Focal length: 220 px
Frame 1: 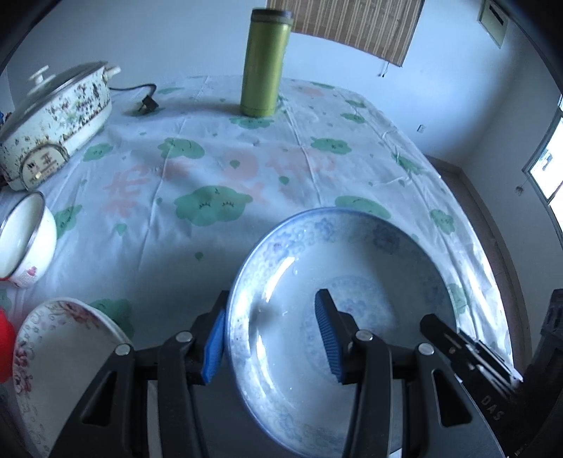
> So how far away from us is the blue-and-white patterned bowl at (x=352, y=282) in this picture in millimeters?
~157 mm
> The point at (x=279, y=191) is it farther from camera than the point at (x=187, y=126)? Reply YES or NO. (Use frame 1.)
NO
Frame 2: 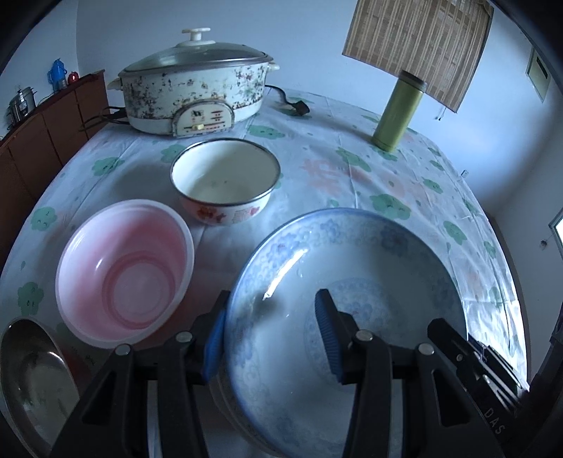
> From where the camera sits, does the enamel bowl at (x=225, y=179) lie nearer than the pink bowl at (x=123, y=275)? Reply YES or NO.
NO
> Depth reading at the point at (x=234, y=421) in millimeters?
~112 mm
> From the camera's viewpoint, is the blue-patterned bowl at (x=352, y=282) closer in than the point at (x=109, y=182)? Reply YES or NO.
YES
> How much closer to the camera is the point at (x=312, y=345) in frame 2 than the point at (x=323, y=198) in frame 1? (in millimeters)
93 mm
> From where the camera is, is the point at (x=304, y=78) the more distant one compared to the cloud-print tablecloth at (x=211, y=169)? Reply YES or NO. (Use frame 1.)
YES
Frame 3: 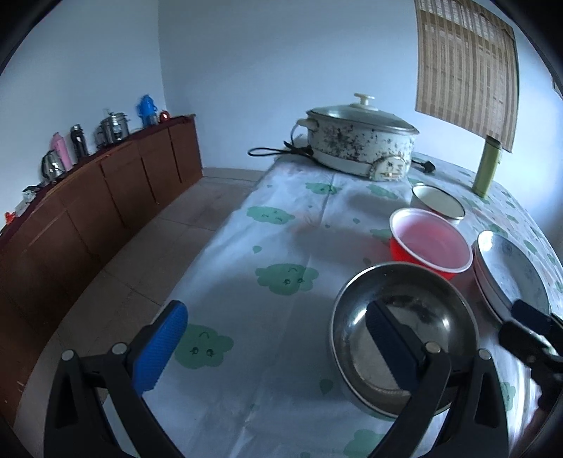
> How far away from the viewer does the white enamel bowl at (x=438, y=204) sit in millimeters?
~305 mm
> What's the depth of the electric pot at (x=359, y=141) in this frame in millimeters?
~367 mm
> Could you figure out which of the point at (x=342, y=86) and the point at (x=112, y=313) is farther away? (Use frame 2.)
the point at (x=342, y=86)
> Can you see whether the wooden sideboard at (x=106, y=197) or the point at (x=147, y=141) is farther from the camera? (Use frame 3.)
the point at (x=147, y=141)
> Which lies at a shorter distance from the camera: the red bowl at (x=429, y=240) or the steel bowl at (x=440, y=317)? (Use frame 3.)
the steel bowl
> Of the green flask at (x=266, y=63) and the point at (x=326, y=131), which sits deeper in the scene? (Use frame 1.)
the point at (x=326, y=131)
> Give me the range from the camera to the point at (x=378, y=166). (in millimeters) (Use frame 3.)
~382 mm
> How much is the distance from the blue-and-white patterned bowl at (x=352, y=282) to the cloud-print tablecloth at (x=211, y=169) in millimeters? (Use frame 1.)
~179 mm
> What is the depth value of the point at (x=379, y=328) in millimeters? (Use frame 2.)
~138 mm
